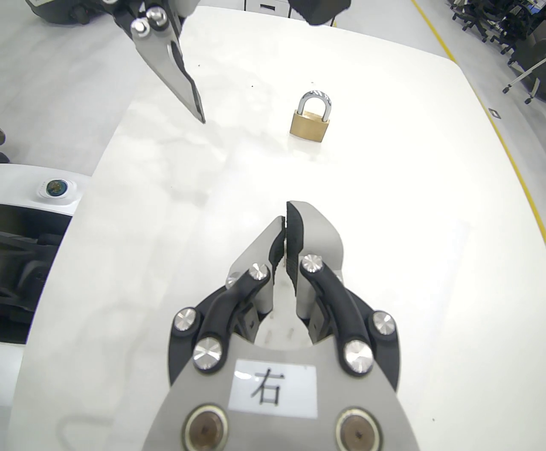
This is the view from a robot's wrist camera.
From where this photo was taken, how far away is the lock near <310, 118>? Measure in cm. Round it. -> 24 cm
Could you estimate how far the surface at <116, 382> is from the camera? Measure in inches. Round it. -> 6 in
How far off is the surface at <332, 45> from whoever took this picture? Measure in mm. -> 377 mm
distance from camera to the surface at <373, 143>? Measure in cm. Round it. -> 28 cm
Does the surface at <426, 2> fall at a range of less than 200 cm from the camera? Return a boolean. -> False
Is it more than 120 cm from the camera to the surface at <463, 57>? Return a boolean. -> True
